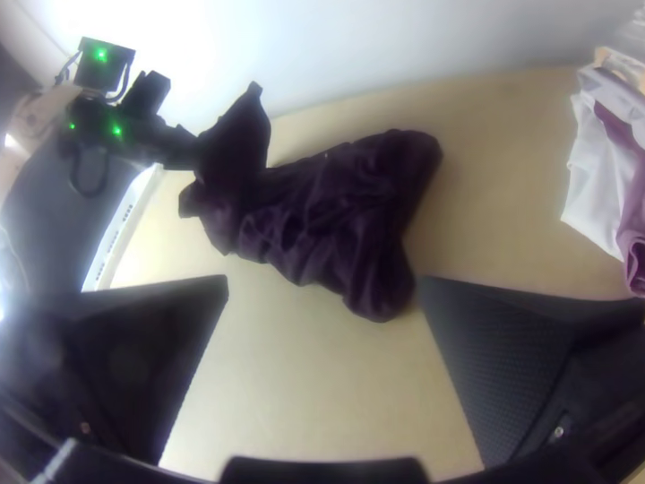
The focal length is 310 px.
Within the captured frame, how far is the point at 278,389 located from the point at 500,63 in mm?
617

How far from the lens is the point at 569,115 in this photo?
0.26 m

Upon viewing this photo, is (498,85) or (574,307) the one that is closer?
(574,307)

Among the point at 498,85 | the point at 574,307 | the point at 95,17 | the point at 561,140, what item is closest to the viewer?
the point at 574,307

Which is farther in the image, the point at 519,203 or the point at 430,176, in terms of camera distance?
the point at 430,176

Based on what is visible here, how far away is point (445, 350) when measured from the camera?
0.09 m

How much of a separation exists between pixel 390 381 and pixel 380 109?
1.264 ft

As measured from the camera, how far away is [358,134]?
17.52 inches

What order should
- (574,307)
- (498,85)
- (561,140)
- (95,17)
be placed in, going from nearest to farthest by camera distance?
(574,307) → (561,140) → (498,85) → (95,17)

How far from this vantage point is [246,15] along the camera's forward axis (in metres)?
0.49

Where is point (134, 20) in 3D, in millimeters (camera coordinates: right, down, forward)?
(-511, -570, 543)

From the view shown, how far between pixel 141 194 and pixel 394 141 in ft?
2.56

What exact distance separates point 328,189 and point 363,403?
0.22 metres

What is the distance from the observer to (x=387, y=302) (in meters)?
0.28

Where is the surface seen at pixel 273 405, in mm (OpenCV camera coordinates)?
(-55, 187, 312)

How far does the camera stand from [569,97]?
267mm

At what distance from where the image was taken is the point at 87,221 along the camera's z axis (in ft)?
3.57

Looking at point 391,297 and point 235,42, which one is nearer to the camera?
point 391,297

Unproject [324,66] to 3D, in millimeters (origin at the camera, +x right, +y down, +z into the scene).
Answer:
(4, -368, 575)

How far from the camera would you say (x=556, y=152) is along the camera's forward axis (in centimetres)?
25.9

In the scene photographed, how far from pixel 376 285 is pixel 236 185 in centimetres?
21.3

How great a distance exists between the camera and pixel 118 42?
63.1 centimetres

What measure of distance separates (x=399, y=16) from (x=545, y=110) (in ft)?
0.99
